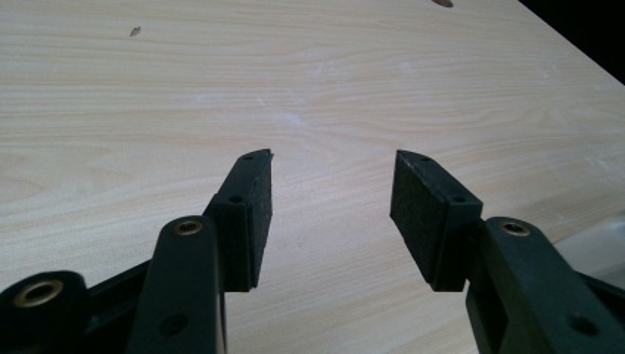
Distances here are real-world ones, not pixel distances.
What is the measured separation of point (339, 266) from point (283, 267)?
3.3cm

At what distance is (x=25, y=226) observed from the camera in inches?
6.05

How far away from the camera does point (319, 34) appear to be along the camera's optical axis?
33.4cm

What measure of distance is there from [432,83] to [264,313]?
0.956 feet

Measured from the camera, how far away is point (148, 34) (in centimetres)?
26.0

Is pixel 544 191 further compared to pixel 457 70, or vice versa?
pixel 457 70

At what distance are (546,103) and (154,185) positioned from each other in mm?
444

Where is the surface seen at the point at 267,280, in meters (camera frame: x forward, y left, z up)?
(0.171, 0.024, -0.055)

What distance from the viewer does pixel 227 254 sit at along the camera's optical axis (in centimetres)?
8.2

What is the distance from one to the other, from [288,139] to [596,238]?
0.690 ft

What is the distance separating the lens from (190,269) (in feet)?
0.20

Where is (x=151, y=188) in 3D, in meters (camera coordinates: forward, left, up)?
(0.183, 0.093, -0.006)

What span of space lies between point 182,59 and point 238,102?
0.06 m

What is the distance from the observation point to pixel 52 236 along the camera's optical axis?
0.506 ft

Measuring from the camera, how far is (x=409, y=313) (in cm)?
18.3

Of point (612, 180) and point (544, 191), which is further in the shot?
point (612, 180)

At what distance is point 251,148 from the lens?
220mm

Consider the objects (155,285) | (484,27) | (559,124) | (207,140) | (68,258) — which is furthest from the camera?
(484,27)

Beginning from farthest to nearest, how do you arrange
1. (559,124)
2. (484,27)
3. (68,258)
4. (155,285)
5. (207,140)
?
(484,27)
(559,124)
(207,140)
(68,258)
(155,285)

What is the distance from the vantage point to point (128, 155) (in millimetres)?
191

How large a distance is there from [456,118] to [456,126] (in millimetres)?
12

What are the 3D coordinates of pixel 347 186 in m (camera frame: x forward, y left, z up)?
(0.224, -0.024, -0.006)

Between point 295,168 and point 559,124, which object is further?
point 559,124
